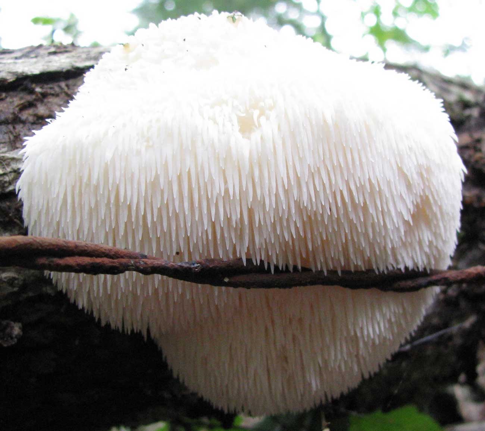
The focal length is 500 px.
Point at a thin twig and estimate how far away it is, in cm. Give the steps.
Location: (438, 335)
Edges: (394, 353), (477, 318)
Apparent size = sqrt((477 - 394)**2 + (353 - 318)**2) = 90 px
True size ~ 3.7 cm
Distance = focal length * true size / apparent size = 500 * 3.7 / 90 = 20.6 cm
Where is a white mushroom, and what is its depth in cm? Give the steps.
Location: (252, 196)
Edges: (58, 118), (435, 291)
Apparent size = sqrt((435 - 58)**2 + (291 - 118)**2) = 415 px
True size ~ 10.8 cm
Distance = focal length * true size / apparent size = 500 * 10.8 / 415 = 13.0 cm
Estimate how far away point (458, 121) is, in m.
0.22
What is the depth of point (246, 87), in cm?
12.7
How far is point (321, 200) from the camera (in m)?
0.13
